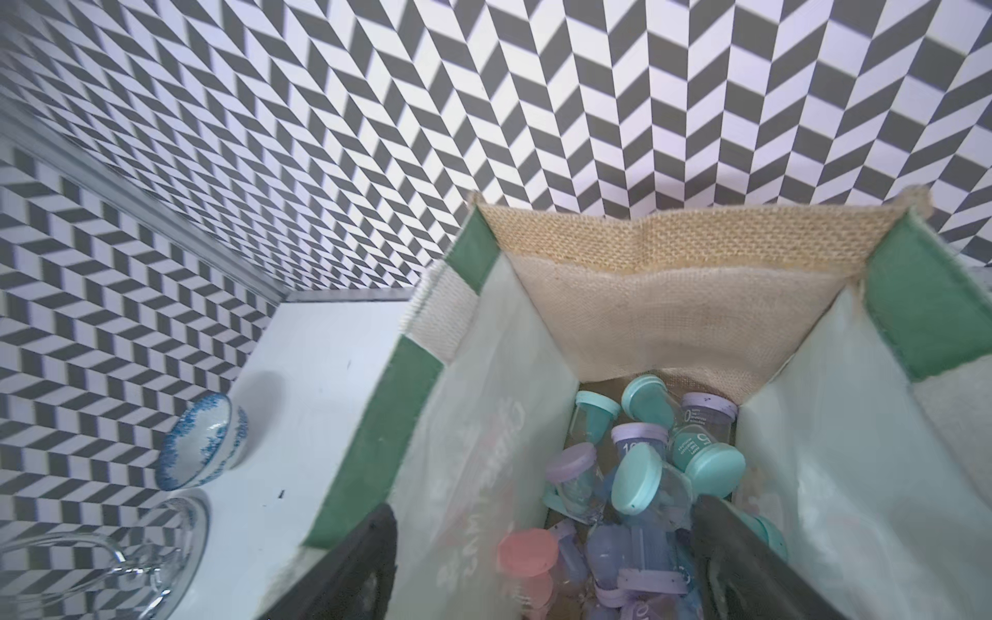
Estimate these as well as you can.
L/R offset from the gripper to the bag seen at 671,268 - Right by 0.071 meters.
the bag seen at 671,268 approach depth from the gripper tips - 0.093 meters.
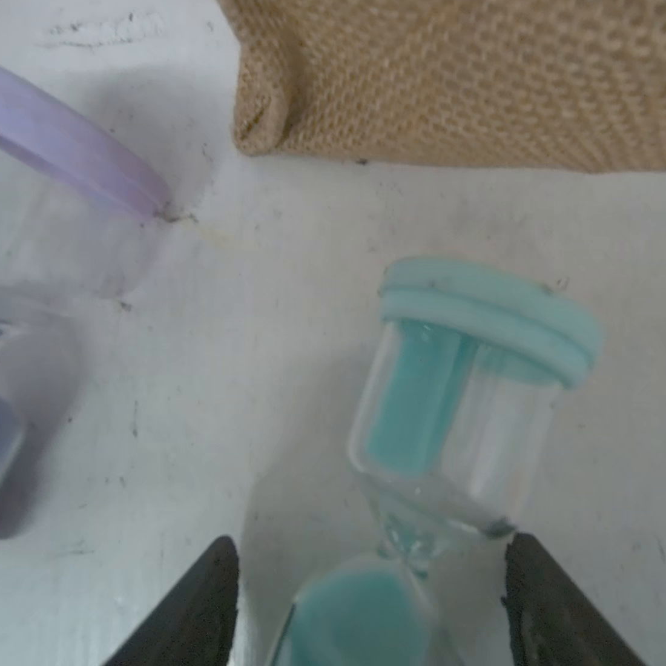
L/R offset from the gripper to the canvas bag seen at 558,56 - Right by 0.035 meters.
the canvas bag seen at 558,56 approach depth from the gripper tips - 0.022 meters.
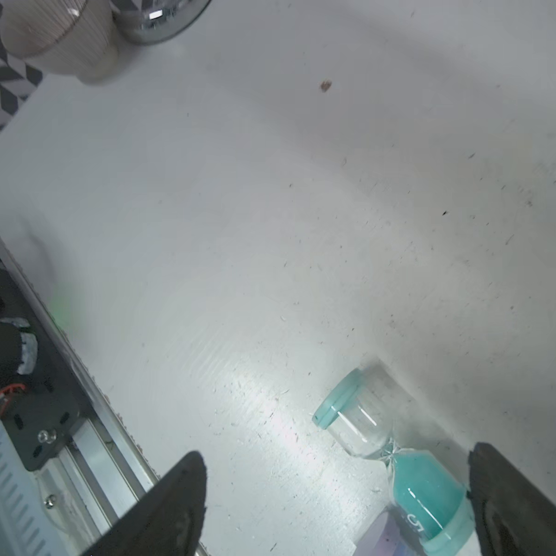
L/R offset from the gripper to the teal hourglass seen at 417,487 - Right by 0.060 meters.
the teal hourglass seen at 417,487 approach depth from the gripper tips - 0.051 meters.
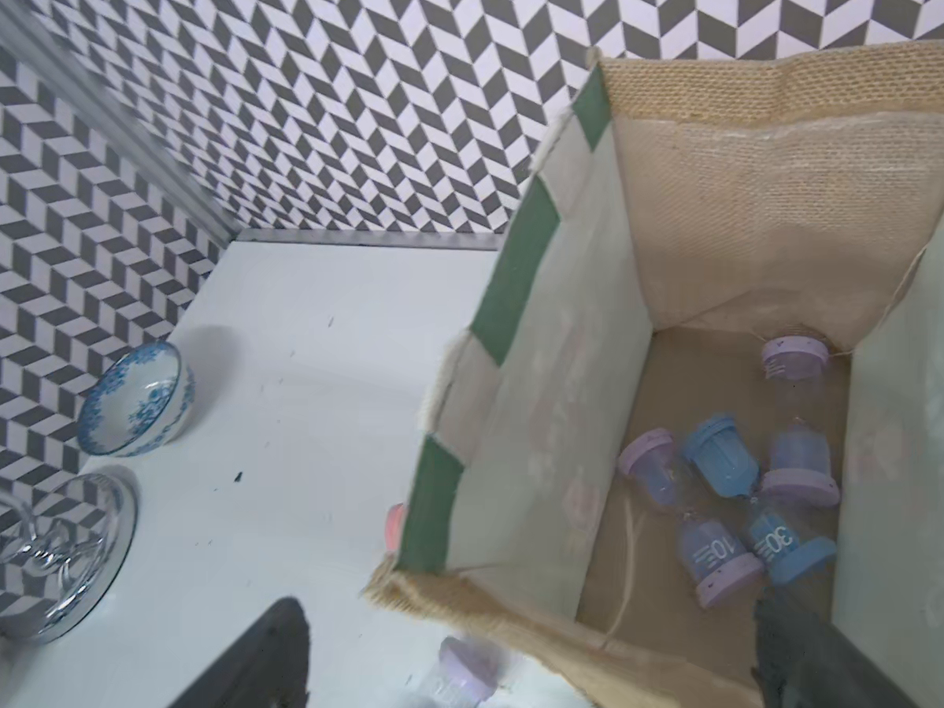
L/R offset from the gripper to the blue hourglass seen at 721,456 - Right by 0.142 meters.
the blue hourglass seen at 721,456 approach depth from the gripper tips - 0.189 meters.
